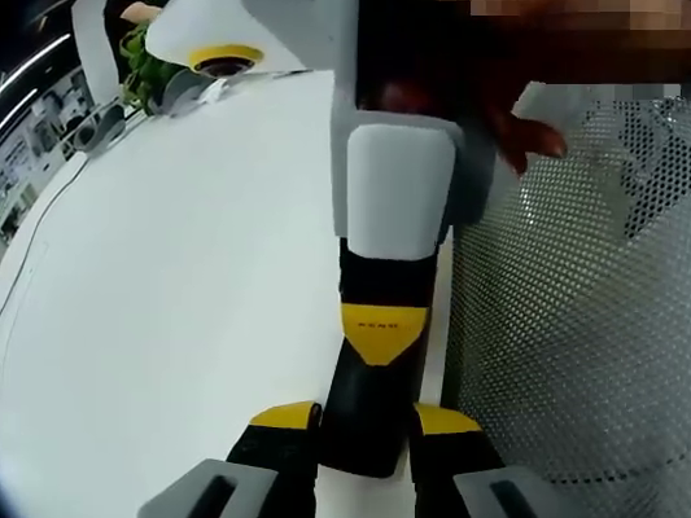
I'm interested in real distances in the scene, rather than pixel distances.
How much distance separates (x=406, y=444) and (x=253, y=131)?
33.9cm

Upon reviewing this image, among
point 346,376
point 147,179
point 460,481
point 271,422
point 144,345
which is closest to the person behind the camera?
point 460,481

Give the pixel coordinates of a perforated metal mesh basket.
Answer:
(612, 310)

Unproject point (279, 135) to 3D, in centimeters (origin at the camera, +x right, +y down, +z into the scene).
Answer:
(-7.6, -13.9, 28.1)

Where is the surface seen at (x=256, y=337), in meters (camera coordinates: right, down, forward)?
(-0.051, 0.043, 0.144)

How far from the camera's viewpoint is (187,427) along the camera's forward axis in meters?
0.11

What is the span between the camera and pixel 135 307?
161 millimetres

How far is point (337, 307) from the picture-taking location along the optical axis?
0.497ft

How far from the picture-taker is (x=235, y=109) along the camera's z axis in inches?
14.19

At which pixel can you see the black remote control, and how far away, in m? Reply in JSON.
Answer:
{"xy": [374, 390], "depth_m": 0.106}

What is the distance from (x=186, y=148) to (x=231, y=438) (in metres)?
0.34

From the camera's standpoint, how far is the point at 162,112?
0.41 meters

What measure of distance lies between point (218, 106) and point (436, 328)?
18.75 inches

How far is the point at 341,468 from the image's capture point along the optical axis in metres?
0.09

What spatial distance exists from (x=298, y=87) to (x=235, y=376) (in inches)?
17.24

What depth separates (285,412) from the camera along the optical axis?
0.288 ft

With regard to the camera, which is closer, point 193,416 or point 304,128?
point 193,416

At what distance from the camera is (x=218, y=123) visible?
33.3 cm
